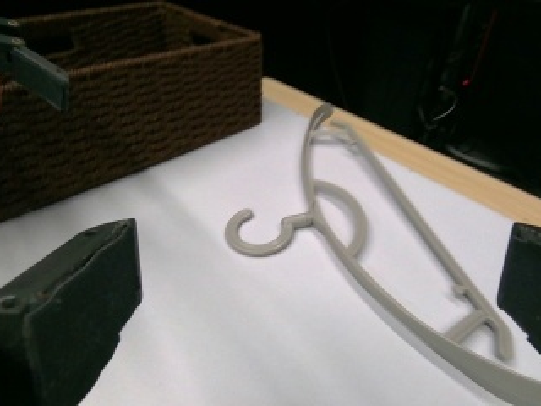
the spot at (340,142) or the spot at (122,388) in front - the spot at (122,388)
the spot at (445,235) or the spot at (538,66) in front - the spot at (445,235)
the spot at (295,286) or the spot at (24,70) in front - the spot at (24,70)
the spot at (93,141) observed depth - 385 mm
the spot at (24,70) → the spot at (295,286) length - 245 mm
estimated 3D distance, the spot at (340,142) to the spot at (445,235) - 195 mm
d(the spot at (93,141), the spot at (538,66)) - 1476 mm
